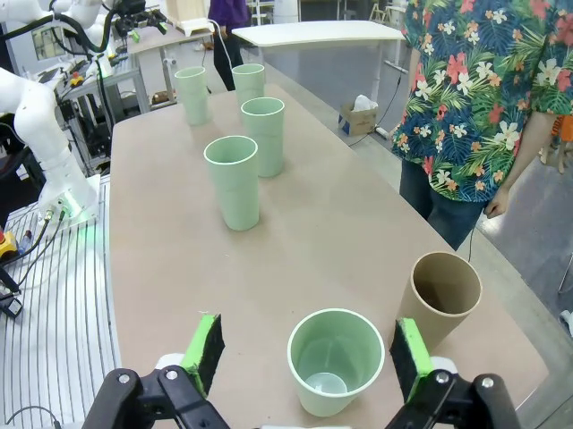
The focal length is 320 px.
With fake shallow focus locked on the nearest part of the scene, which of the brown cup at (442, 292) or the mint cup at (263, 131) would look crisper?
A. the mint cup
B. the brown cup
B

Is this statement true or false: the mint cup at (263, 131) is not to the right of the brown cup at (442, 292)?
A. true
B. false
A

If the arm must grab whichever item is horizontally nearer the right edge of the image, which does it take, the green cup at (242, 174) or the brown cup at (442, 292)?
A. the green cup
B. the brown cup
B

